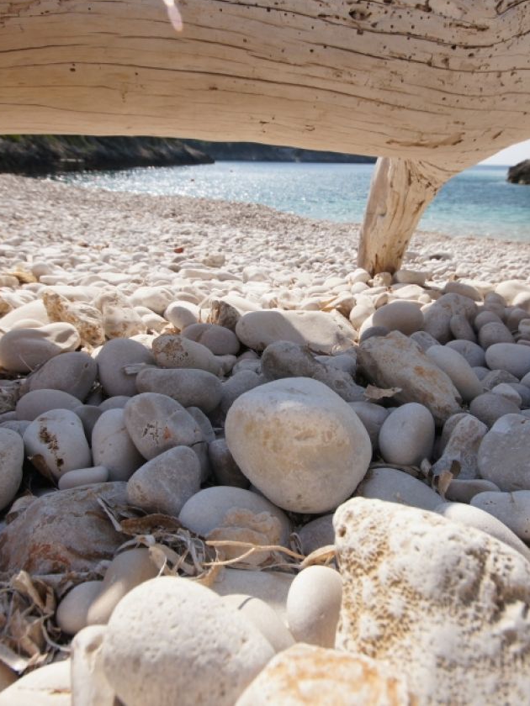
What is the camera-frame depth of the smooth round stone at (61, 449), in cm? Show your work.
Edges: (42, 413), (69, 471)
True span parallel to the image plane ~ 5.4 cm
Span in the image = sqrt((69 - 42)**2 + (471 - 413)**2) = 64 px
Focal length ~ 500 px
Distance = focal length * true span / span in the image = 500 * 5.4 / 64 = 42.2 cm
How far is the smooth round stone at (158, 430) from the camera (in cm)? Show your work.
Edges: (130, 439), (194, 417)
True span parallel to the image plane ~ 5.7 cm
Span in the image = sqrt((194 - 130)**2 + (439 - 417)**2) = 68 px
Distance = focal length * true span / span in the image = 500 * 5.7 / 68 = 41.9 cm
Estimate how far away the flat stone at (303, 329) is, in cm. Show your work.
Edges: (234, 328), (356, 335)
True span parallel to the image plane ~ 16.6 cm
Span in the image = sqrt((356 - 234)**2 + (335 - 328)**2) = 122 px
Distance = focal length * true span / span in the image = 500 * 16.6 / 122 = 68.0 cm
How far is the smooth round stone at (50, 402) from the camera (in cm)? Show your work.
Edges: (15, 415), (81, 401)
True span parallel to the image plane ~ 6.7 cm
Span in the image = sqrt((81 - 15)**2 + (415 - 401)**2) = 67 px
Distance = focal length * true span / span in the image = 500 * 6.7 / 67 = 50.0 cm
